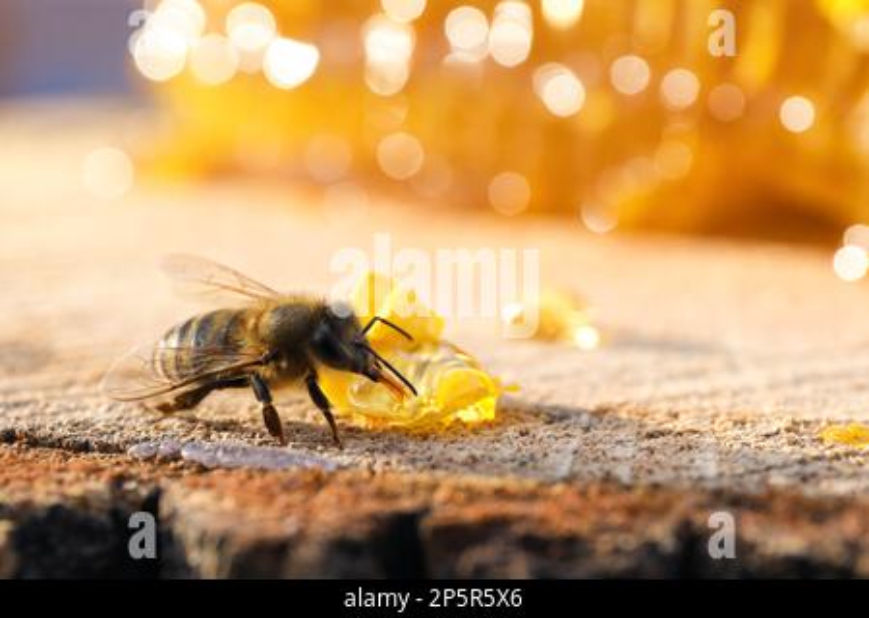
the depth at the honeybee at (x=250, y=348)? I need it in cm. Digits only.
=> 10.8
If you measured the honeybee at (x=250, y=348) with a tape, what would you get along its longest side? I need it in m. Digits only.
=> 0.015
